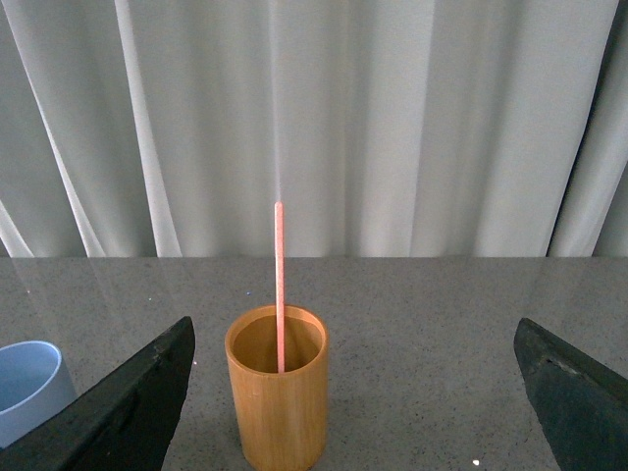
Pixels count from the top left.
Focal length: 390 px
how far is the cup at (280,406) in front of gripper along the direction its pointing
No need to be exact. Don't use digits.

five inches

With respect to the gripper, is the cup at (280,406) located on the left or on the right?

left

How much up-down offset separates the cup at (280,406) from the TCP's approach line in the tool frame? No need to be exact. Don't use digits.

seven inches down

